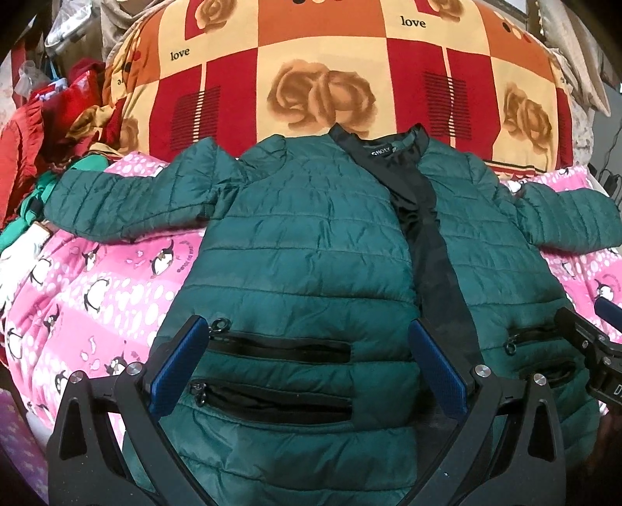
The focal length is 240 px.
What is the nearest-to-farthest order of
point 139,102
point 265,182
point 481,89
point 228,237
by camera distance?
point 228,237 → point 265,182 → point 481,89 → point 139,102

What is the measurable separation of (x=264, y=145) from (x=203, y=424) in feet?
1.26

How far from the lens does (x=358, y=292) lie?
0.625ft

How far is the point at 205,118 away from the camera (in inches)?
16.00

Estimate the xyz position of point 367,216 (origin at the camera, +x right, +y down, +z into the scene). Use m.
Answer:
(0.065, -0.042, 0.255)

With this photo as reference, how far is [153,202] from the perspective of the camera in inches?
9.98

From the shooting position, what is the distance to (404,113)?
0.37m

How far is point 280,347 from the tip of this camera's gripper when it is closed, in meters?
0.05

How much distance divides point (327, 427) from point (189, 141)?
524 millimetres

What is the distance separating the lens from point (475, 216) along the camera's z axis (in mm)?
279

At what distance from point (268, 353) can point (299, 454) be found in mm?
75

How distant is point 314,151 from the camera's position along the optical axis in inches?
14.33

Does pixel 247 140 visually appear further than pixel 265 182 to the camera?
Yes

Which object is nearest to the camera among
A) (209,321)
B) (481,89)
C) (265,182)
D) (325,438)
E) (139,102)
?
(325,438)

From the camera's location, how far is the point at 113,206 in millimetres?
290

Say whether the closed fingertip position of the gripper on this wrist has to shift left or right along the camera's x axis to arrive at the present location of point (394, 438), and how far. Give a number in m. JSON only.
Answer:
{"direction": "right", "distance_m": 0.054}

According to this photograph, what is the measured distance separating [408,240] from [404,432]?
182mm

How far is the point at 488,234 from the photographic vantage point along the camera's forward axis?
0.25 m

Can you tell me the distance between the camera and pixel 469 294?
184 mm

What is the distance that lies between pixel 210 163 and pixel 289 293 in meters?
0.21

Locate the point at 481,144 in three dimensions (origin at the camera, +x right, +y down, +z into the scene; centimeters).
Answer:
(36.1, -23.0, 36.6)

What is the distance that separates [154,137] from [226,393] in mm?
544

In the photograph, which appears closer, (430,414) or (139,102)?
(430,414)

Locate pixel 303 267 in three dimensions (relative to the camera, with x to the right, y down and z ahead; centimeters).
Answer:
(-0.4, 1.0, 20.8)

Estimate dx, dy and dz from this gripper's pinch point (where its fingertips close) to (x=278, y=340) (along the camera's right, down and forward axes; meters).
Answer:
(-0.021, 0.026, 0.034)

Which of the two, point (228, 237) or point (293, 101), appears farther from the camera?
point (293, 101)

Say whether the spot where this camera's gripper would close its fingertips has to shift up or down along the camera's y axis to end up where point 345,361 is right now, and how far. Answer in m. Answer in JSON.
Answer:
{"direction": "down", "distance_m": 0.038}
